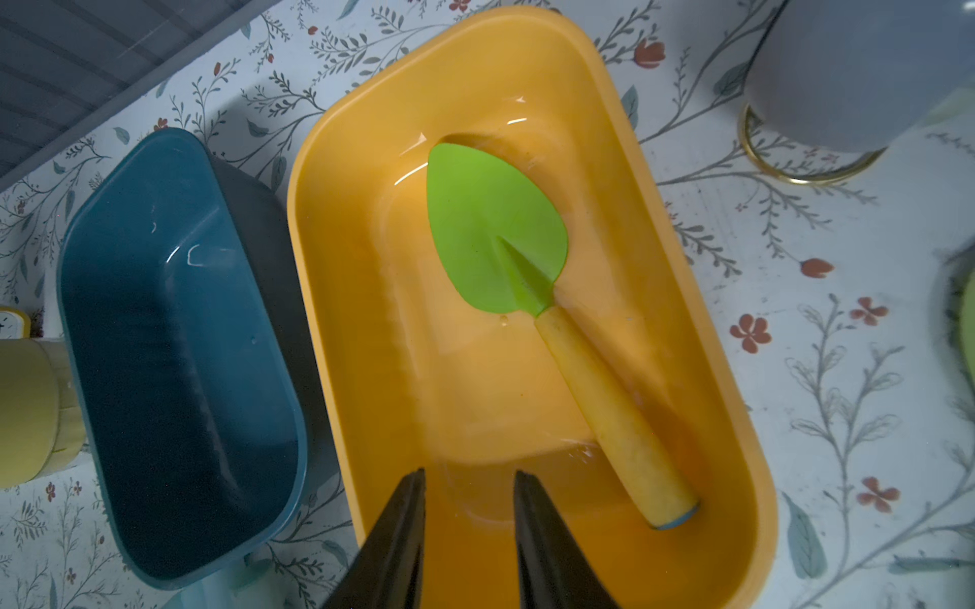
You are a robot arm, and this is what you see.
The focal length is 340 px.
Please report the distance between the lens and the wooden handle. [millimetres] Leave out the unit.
139
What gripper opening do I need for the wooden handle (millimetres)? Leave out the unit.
22
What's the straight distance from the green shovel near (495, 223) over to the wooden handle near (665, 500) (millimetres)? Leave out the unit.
147
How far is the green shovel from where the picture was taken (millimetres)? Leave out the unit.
198
